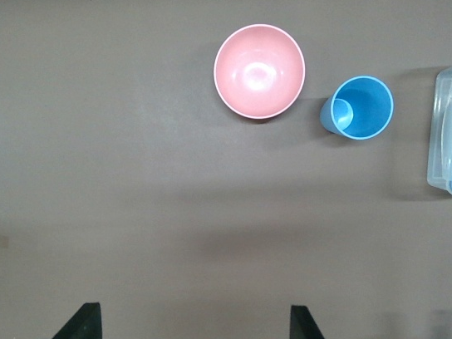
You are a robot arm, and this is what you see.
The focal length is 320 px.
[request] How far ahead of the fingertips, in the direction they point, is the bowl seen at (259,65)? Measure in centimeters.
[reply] Something like 37.8 cm.
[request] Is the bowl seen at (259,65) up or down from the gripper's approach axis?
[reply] It's up in the gripper's frame.
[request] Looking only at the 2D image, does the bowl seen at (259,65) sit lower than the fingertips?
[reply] No.
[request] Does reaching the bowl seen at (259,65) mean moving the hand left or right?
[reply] The bowl seen at (259,65)? right.
